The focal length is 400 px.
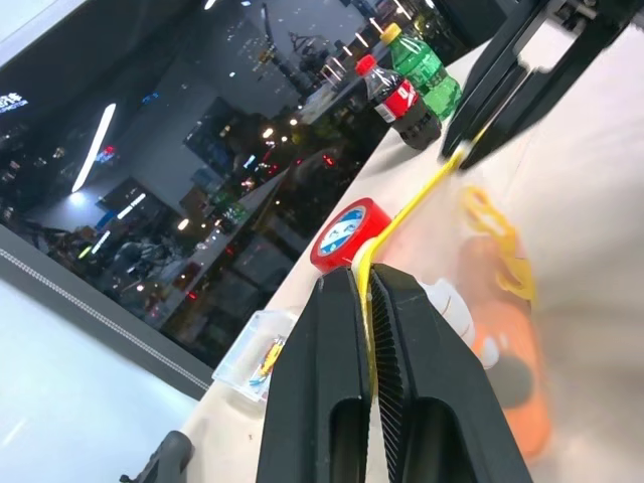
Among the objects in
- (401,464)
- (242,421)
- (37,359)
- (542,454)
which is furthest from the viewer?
(37,359)

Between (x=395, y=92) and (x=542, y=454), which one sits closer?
(x=542, y=454)

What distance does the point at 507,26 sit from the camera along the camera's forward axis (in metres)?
0.177

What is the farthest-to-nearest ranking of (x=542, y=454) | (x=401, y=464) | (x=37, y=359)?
1. (x=37, y=359)
2. (x=542, y=454)
3. (x=401, y=464)

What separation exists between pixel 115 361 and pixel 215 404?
311mm

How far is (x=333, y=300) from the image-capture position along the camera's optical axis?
0.257ft

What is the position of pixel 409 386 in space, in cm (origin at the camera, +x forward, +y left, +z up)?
(6.2, -1.4, -2.2)

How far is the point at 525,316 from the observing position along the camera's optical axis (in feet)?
0.768

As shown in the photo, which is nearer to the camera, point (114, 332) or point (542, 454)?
point (542, 454)

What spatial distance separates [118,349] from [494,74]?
74.3 cm

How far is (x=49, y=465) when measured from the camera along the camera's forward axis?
0.619 metres

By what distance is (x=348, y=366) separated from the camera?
6.4 cm

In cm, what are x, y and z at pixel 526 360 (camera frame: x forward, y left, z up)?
(22.0, -11.3, -6.3)

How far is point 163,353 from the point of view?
71.6 centimetres

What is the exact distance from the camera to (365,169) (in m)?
0.713

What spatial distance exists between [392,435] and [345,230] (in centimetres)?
41.9

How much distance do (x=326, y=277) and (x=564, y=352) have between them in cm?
18.5

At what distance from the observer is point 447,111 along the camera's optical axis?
23.16 inches

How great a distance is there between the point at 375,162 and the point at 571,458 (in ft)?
1.863

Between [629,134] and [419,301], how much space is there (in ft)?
1.015

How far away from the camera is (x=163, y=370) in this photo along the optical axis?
0.720 m

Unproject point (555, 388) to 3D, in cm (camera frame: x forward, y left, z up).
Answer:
(20.2, -11.9, -7.2)

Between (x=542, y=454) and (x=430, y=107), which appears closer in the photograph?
(x=542, y=454)
